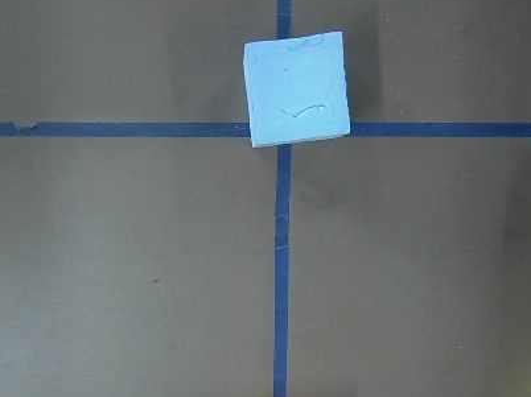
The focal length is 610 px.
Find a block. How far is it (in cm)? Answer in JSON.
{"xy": [295, 75], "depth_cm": 36.6}
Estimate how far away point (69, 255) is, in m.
0.44
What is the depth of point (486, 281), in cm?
45.2
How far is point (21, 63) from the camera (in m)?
0.42
